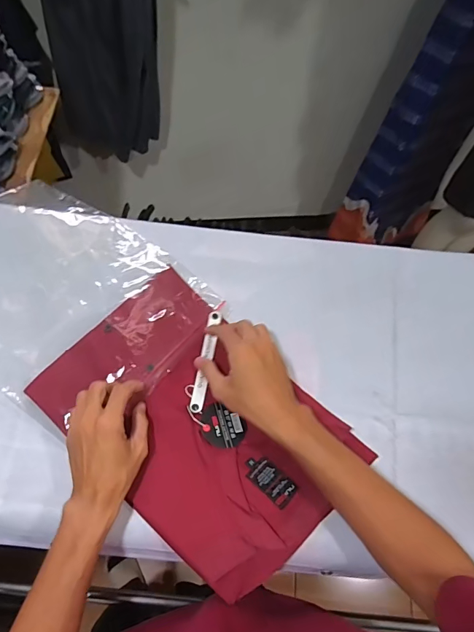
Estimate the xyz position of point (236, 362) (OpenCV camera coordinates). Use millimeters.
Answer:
(-3, 59, 475)

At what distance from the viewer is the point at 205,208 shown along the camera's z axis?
1777 mm

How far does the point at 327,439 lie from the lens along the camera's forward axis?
17.17 inches

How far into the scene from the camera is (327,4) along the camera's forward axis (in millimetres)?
1442

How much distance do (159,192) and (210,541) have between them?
1.442m

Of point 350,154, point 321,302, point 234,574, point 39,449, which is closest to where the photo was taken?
point 234,574

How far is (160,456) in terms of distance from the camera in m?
0.459

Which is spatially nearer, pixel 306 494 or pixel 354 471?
pixel 354 471

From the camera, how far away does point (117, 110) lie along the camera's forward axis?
4.253 ft

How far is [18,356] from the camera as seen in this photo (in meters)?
0.515

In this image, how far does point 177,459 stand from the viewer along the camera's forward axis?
0.460 metres

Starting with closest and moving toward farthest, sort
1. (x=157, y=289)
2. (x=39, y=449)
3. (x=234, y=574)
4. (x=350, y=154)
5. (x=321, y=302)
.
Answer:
(x=234, y=574) → (x=39, y=449) → (x=157, y=289) → (x=321, y=302) → (x=350, y=154)

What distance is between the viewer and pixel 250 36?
4.871ft

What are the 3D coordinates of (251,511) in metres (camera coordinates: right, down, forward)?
(0.017, 0.229, 0.446)

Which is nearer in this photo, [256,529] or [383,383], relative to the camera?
[256,529]

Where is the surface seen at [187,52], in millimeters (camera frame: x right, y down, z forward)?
(-168, -765, 1449)

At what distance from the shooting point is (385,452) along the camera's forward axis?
51.9 centimetres

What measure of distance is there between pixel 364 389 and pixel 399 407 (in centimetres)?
4.8

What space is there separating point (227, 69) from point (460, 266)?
116.9cm

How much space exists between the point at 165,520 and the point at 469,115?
1650mm

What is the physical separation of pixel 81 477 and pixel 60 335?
0.213 meters

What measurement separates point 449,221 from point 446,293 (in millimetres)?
882
